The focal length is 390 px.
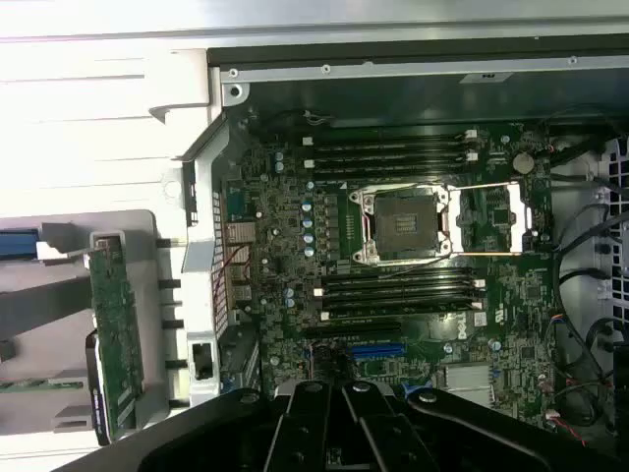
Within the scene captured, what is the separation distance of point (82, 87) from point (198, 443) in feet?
1.29

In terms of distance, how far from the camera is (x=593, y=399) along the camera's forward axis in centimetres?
36.1

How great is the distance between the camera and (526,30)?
37.4 cm

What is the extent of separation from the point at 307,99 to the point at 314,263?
0.498 ft

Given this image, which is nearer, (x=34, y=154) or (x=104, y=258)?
(x=104, y=258)

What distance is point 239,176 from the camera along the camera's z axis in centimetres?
34.3

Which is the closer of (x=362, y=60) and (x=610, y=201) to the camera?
(x=362, y=60)

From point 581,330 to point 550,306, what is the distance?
4.8 centimetres

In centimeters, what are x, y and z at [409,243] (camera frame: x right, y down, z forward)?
(8.9, 0.3, 36.0)

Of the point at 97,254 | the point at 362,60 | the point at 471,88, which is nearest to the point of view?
the point at 362,60

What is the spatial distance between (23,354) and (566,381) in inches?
20.64

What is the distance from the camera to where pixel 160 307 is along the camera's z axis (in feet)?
1.24

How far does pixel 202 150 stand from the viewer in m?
0.22

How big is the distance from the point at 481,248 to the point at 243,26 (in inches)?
12.22

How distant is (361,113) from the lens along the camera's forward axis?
1.027 feet

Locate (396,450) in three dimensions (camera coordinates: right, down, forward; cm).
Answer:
(1.6, 4.2, 7.6)

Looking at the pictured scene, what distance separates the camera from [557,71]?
0.22m

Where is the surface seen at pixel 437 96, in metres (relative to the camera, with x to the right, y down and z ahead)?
(0.091, -0.105, 0.282)

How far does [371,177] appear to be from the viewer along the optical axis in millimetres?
358

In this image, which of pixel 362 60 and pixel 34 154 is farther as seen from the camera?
pixel 34 154

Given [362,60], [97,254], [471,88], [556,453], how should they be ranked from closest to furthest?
[556,453]
[362,60]
[471,88]
[97,254]

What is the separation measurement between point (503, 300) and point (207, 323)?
11.28 inches

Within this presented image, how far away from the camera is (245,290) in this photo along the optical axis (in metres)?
0.34
